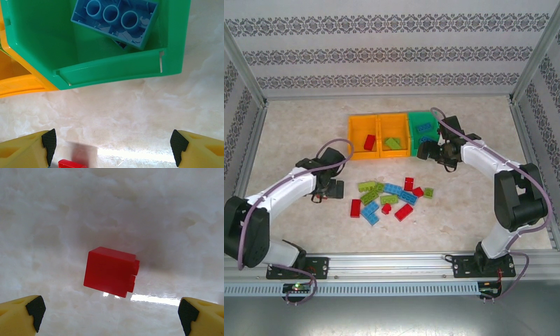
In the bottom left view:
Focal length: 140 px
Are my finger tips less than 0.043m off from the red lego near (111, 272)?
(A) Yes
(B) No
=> A
